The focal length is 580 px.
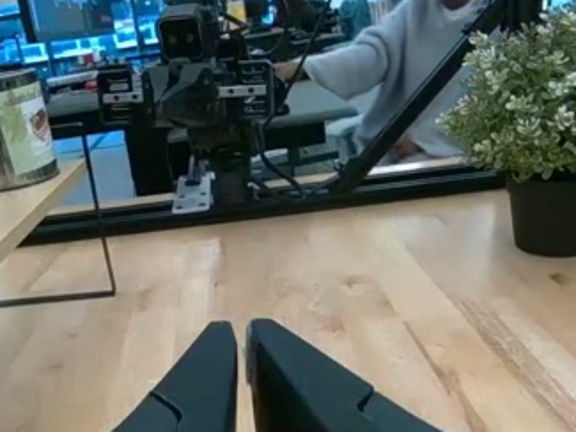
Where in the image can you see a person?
[417,22]

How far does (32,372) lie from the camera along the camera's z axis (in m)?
0.44

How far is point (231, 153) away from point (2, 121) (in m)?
0.37

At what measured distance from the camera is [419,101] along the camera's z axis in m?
0.76

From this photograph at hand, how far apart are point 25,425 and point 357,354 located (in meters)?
0.25

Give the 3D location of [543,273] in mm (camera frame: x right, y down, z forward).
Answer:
(220, 52, 550)

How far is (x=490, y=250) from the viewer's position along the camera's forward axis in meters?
0.60

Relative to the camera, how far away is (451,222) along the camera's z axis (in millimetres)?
688

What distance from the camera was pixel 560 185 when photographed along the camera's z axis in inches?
21.03

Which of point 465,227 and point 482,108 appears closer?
point 482,108

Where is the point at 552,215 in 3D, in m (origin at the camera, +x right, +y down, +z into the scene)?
(0.229, 0.000, 0.557)

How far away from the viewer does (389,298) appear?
20.69 inches

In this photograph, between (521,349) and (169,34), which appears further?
(169,34)

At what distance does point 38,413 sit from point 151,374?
89 mm

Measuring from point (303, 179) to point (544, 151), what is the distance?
382 mm

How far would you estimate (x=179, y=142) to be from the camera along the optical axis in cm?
108.6

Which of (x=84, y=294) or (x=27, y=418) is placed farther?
(x=84, y=294)

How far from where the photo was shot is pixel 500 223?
669 millimetres
